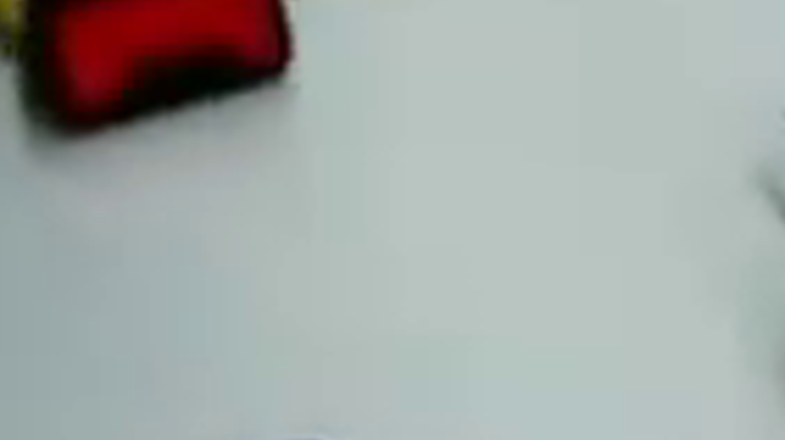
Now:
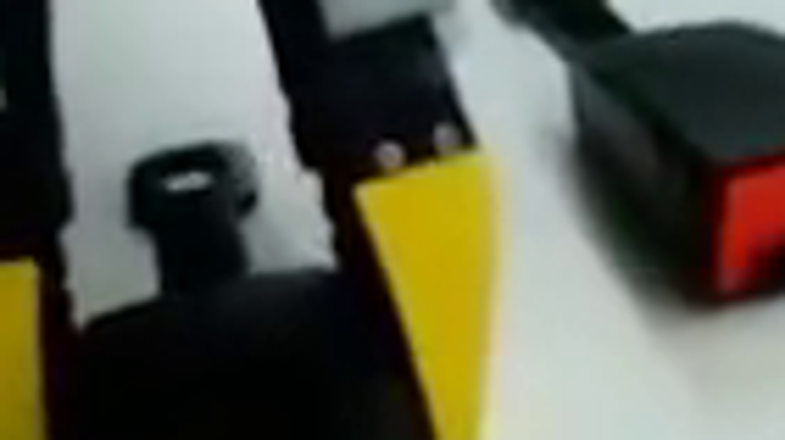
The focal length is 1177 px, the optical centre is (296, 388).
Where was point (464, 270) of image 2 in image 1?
out of view
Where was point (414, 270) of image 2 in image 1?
out of view
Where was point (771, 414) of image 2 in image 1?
out of view
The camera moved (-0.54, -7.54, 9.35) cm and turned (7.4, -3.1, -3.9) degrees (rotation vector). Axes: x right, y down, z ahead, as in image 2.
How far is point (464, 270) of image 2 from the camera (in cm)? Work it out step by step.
In image 1: out of view, so can't triangulate
Estimated depth ≈ 16.7 cm
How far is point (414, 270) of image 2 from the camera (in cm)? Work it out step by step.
In image 1: out of view, so can't triangulate
Estimated depth ≈ 16.6 cm
